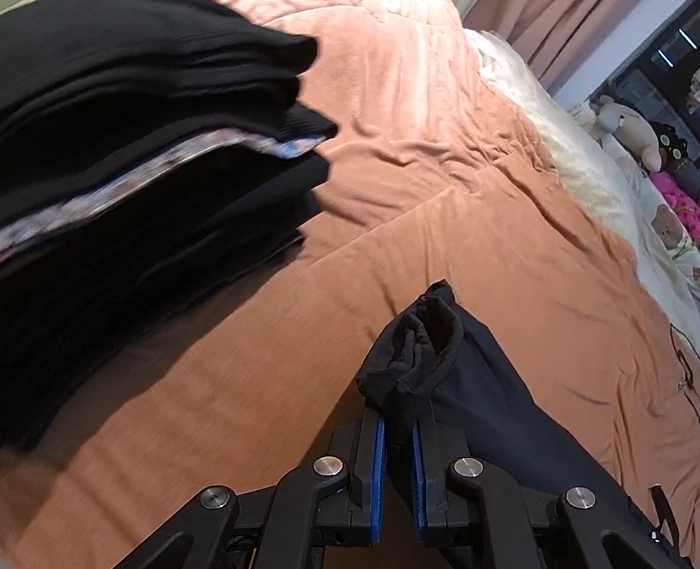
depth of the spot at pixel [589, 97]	115.5 centimeters
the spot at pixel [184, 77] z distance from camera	11.5 centimeters
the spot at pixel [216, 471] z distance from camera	17.0 centimeters
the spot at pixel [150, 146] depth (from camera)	11.2 centimeters
